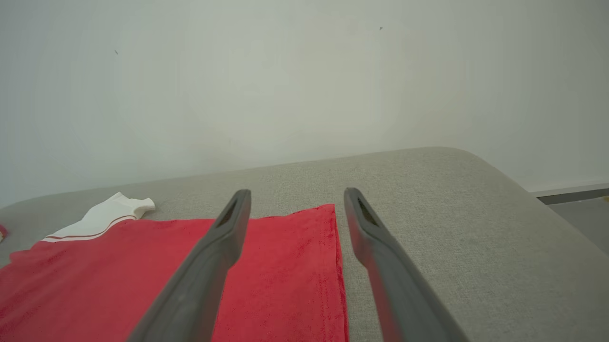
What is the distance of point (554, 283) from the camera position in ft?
0.65

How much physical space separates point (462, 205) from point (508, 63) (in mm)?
433

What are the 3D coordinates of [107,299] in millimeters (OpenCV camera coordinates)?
(-201, 133, 230)

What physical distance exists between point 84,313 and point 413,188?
1.333ft

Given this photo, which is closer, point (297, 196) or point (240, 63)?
point (297, 196)

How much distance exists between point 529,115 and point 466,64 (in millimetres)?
229

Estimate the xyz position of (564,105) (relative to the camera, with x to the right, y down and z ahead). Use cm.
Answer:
(64.0, -16.1, 54.3)

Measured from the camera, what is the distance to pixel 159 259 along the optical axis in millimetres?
267

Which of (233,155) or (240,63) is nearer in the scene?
(240,63)

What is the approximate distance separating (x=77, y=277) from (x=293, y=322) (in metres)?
0.26

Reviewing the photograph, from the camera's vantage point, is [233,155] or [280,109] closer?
[280,109]

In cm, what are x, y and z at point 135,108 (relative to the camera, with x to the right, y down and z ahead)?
(-41.0, -15.2, 55.9)

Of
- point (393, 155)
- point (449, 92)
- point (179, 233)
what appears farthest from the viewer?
point (449, 92)

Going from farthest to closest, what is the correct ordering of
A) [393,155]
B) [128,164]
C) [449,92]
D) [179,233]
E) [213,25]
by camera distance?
[128,164], [449,92], [213,25], [393,155], [179,233]

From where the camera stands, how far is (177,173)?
65.1 cm

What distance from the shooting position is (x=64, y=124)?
58.1 centimetres

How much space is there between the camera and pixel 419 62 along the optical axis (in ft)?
1.66

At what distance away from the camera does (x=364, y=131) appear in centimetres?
58.8

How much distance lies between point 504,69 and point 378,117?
0.29m

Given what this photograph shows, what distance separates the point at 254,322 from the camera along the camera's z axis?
0.20m

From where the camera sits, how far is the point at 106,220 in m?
0.35

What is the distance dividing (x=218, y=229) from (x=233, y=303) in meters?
0.17

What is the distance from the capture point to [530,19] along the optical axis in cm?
45.6
